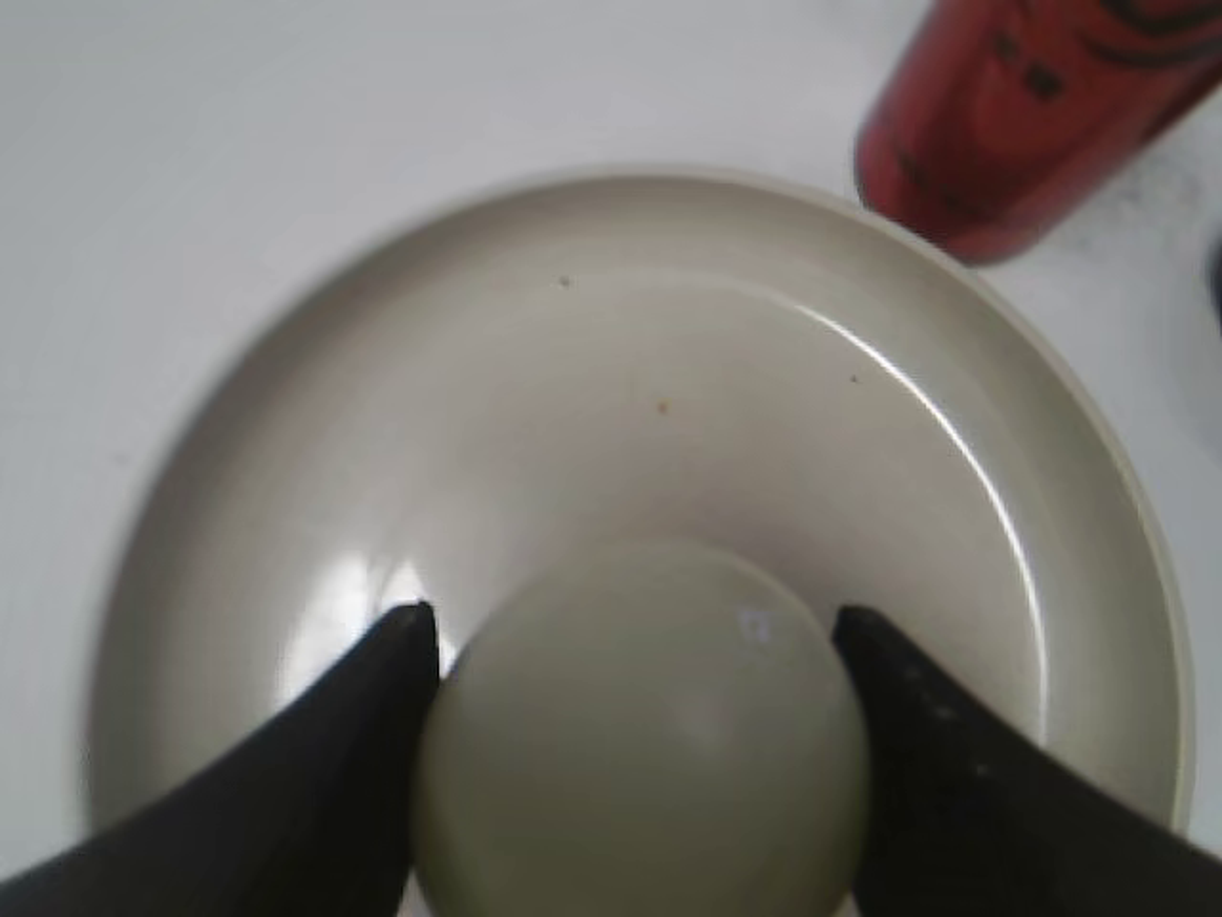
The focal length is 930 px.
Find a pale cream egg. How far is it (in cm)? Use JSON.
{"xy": [642, 746], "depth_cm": 9.0}
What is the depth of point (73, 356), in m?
0.21
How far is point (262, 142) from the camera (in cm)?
22.7
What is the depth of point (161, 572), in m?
0.19
